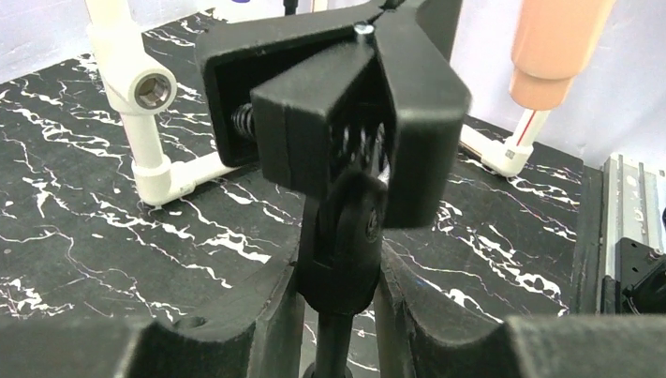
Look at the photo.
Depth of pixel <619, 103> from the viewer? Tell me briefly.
Maybe 54.7 cm.
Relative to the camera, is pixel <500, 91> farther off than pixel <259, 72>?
yes
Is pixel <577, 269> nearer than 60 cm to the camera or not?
yes
